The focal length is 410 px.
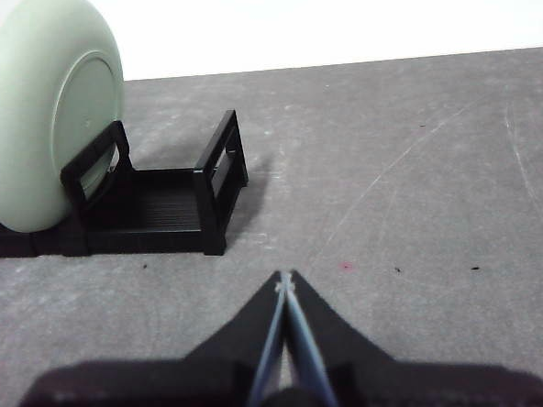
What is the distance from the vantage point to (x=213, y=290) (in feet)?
1.001

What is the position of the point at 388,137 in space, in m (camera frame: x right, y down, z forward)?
(0.135, -0.076, 0.474)

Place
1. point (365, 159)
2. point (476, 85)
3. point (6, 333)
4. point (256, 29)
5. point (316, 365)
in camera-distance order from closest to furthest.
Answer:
point (316, 365) < point (6, 333) < point (365, 159) < point (476, 85) < point (256, 29)

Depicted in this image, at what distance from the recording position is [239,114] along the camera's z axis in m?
0.594

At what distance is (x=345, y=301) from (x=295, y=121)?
12.59 inches

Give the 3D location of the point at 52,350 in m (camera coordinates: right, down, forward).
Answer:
(-0.142, 0.096, 0.276)

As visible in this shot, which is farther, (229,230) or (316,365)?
(229,230)

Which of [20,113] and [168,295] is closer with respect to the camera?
[20,113]

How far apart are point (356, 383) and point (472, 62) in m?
0.720

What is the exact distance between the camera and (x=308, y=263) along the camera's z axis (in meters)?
0.316

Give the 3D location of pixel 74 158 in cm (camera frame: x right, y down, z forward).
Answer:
(-15.8, -3.7, 34.0)

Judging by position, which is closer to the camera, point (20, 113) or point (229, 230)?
point (20, 113)

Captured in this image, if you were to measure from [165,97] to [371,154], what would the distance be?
39.4 cm

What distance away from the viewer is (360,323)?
26.3 centimetres

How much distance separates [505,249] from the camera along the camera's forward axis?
29.9 cm

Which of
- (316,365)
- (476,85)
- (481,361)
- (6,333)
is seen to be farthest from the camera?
(476,85)

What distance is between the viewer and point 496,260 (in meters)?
0.292

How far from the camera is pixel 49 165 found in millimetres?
307

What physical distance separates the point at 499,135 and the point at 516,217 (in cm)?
15.4

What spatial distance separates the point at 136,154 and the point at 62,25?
0.239 meters

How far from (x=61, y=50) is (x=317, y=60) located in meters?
0.536

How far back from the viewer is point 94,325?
0.950 feet

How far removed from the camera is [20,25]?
264mm
